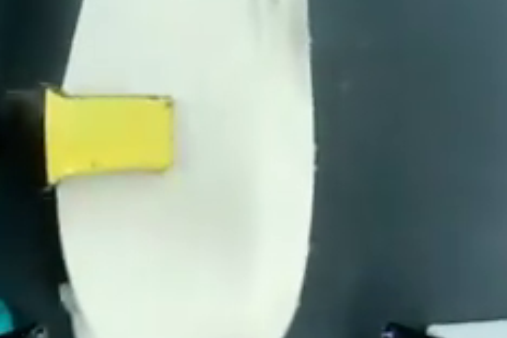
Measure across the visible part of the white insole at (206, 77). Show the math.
True span ≈ 7.7 cm
Opposite edges: (65, 76), (308, 79)
Span in the image = √((308 − 65)² + (79 − 76)²) = 243 px
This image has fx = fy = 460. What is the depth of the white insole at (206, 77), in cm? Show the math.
Depth = focal length × true span / span in the image = 460 × 7.7 / 243 = 14.6 cm
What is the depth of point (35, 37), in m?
0.335
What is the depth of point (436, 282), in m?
0.367
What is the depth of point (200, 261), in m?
0.147
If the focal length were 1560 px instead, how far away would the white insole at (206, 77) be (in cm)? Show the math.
Depth = focal length × true span / span in the image = 1560 × 7.7 / 243 = 49.4 cm
